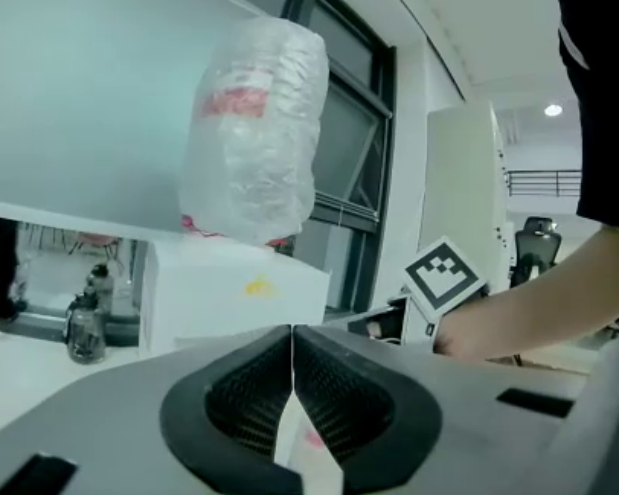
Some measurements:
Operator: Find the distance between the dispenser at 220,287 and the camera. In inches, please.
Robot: About 12.3 inches
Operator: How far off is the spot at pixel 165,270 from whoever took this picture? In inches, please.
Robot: About 10.5 inches
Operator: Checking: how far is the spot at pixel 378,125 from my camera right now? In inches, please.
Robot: About 66.7 inches
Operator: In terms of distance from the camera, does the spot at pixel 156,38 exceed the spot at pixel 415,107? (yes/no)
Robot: No
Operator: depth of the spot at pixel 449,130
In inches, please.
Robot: About 53.5 inches
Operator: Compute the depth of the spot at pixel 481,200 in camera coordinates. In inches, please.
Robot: About 47.7 inches
